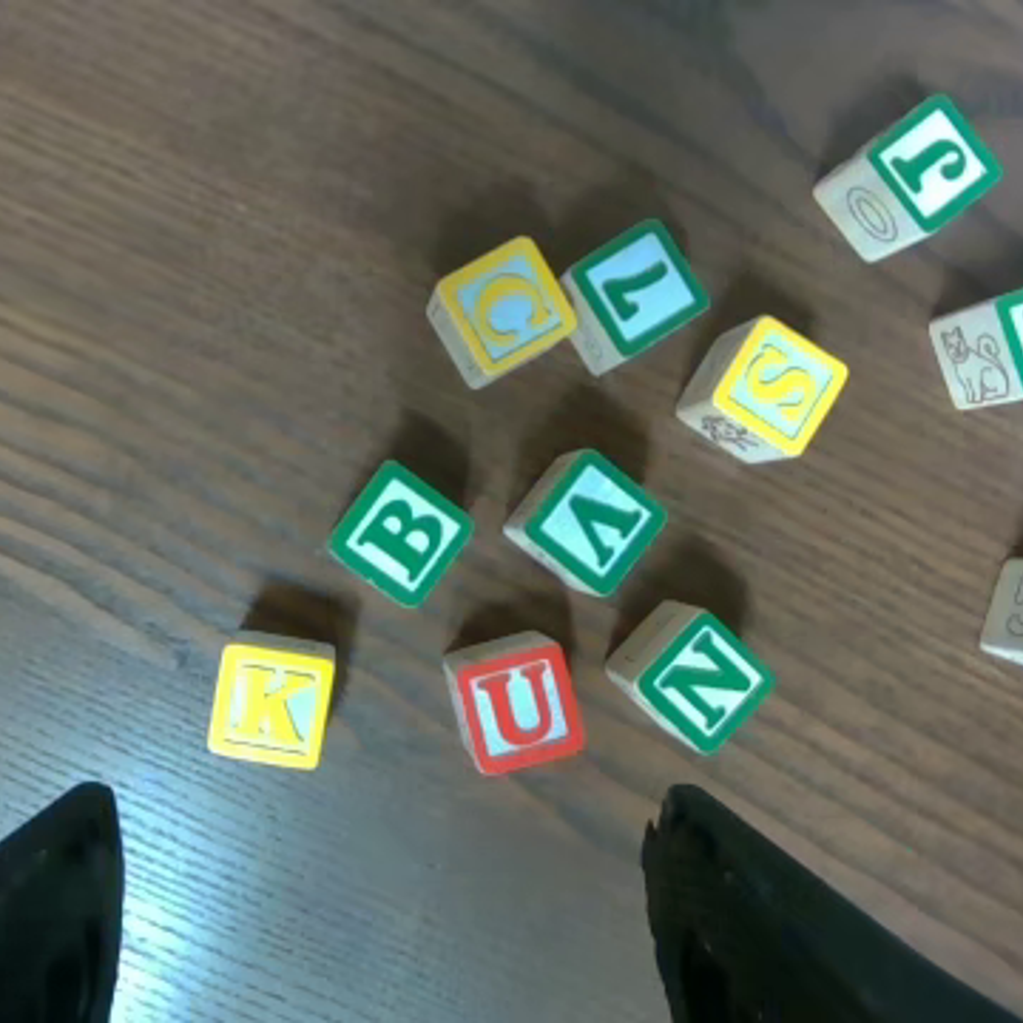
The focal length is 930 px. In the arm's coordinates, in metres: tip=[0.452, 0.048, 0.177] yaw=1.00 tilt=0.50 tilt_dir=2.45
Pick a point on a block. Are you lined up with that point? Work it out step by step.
Block: pixel (919, 174)
Spot straight below the gripper: (335, 660)
Gap right in the picture ≈ 0.161 m
Gap up in the picture ≈ 0.136 m
Picture right, in the arm's axes = (cos(yaw), sin(yaw)) = (cos(1.00), sin(1.00)) = (0.540, 0.841)
Picture up, in the arm's axes = (-sin(yaw), cos(yaw)) = (-0.841, 0.540)
Move = gap right · picture right + gap up · picture up = 0.161 · (0.540, 0.841) + 0.136 · (-0.841, 0.540) = (-0.027, 0.209) m
Target = tip + move = (0.452, 0.048) + (-0.027, 0.209) = (0.425, 0.257) m
Distance to move = √((-0.027)² + 0.209²) = 0.211 m
Lined up (within 0.02 m)? 0.211 ≥ 0.02, so no
